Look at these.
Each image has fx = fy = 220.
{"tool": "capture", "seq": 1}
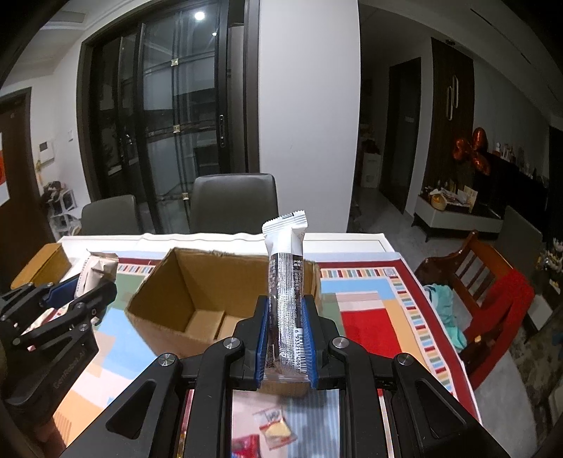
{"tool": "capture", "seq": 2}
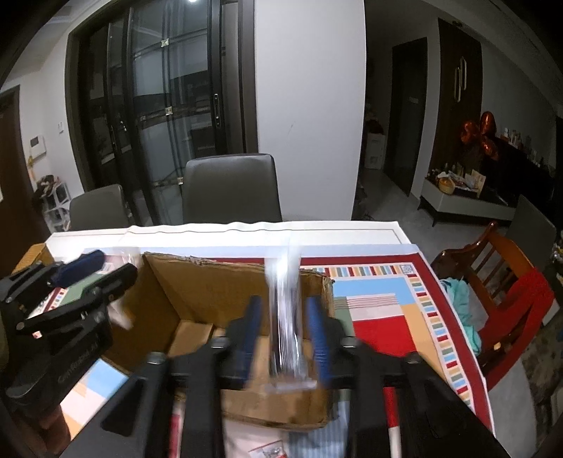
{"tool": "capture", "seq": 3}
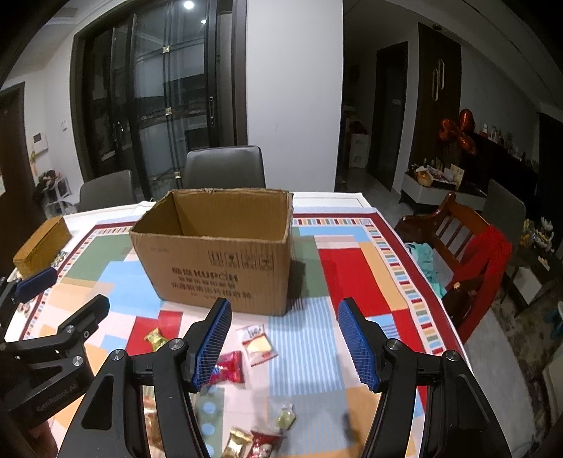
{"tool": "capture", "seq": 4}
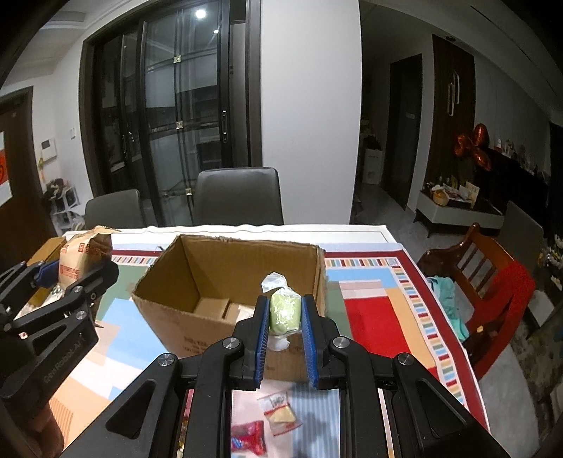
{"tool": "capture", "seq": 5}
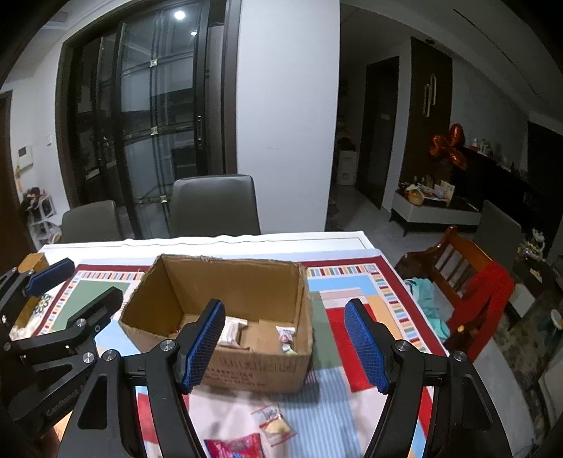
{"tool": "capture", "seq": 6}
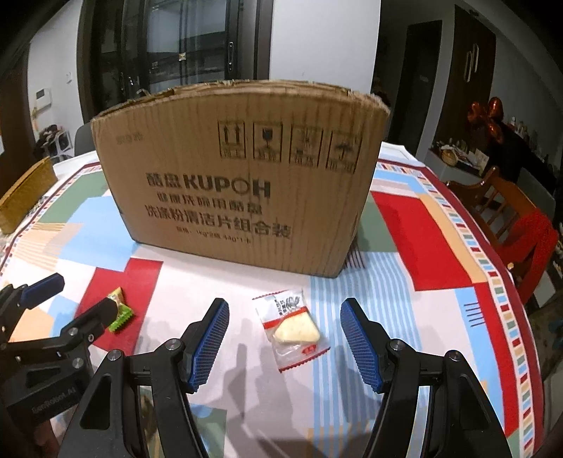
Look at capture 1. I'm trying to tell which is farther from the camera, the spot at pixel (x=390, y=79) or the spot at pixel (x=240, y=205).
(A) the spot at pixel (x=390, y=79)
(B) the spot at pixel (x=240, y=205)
A
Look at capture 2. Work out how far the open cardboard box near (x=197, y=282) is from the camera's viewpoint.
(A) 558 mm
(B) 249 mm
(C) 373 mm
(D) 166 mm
B
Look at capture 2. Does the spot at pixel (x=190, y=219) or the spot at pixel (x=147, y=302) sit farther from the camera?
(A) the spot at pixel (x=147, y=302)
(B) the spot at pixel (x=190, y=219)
B
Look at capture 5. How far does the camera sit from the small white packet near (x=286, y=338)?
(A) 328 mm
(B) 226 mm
A
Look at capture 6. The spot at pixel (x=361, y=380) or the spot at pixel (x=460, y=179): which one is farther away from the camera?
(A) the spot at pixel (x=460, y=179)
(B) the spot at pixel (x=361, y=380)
A
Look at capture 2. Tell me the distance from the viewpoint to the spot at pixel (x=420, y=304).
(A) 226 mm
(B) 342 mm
B
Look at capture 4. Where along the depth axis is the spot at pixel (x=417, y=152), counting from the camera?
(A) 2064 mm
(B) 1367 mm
A
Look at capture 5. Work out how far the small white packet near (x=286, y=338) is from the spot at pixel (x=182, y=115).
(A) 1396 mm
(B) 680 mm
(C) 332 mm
A
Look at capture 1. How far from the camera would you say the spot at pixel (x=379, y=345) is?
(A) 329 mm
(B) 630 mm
A
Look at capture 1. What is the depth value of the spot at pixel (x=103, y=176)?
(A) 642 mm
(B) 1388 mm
B
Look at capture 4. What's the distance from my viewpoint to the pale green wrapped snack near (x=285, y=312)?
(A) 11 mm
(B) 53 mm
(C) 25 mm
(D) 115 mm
D
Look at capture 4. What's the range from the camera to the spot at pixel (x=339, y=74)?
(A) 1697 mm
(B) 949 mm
B
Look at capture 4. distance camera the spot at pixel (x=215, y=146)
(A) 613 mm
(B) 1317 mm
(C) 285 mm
B
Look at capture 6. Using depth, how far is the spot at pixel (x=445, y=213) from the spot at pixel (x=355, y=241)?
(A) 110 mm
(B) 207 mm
B
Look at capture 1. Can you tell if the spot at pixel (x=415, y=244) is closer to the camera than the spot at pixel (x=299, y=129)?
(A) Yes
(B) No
B
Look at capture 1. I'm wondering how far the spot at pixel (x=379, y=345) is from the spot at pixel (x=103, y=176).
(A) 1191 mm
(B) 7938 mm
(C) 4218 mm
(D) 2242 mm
D
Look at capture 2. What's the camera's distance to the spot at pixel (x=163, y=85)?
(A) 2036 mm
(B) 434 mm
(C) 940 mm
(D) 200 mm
C
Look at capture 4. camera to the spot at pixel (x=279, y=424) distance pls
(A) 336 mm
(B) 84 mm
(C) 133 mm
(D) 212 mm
D
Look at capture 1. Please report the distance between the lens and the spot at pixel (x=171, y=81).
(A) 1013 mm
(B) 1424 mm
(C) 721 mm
A
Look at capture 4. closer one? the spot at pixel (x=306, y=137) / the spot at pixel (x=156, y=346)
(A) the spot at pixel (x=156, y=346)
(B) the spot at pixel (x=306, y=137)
A
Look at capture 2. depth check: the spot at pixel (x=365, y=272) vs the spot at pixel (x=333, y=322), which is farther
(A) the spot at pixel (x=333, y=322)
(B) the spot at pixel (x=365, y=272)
B
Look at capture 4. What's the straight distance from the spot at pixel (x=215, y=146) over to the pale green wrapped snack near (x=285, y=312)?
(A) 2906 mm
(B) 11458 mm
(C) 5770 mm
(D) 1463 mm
D
